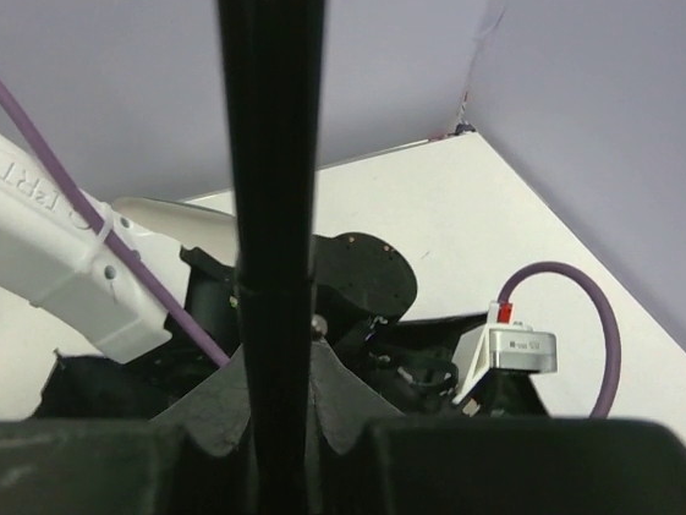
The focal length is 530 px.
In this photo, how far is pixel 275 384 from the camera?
0.242 feet

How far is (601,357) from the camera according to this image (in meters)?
0.575

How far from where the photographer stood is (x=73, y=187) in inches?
10.00

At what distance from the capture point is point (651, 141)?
0.568 m

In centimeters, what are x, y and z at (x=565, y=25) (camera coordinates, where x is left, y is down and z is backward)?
(-25.0, -26.3, -62.6)

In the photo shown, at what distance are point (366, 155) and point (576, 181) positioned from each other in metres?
0.279

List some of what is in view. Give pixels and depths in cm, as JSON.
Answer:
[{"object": "shaft", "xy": [270, 160], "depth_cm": 5.4}]

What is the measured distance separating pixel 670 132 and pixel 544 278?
7.66 inches

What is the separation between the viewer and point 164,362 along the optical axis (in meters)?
0.294

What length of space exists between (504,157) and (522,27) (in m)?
0.175

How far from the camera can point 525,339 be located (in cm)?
33.5

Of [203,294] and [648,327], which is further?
[648,327]

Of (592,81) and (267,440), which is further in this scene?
(592,81)

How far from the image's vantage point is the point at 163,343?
280 millimetres

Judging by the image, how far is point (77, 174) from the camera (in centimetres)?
65.0

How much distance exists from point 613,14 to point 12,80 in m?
0.629

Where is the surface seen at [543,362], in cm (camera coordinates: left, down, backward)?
(-12.1, 6.4, -33.2)

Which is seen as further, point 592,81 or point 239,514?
point 592,81
